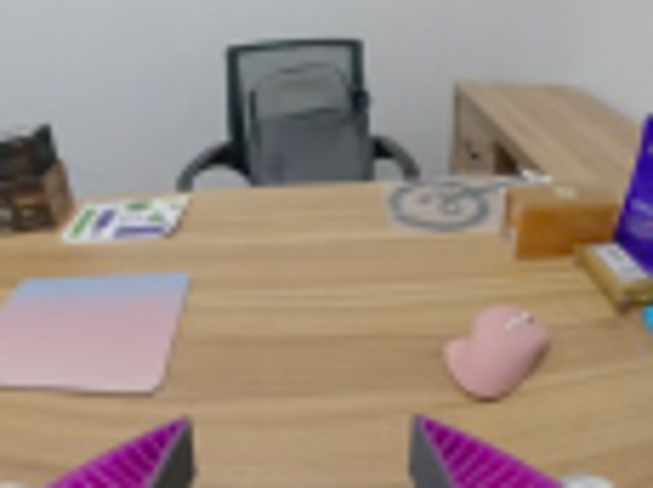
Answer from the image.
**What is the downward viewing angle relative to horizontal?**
Approx. 31 deg

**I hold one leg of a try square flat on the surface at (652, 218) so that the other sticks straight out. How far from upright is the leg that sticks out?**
Approx. 76 deg

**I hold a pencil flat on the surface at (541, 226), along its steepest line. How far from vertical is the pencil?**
Approx. 3 deg

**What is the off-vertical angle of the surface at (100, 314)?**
Approx. 88 deg

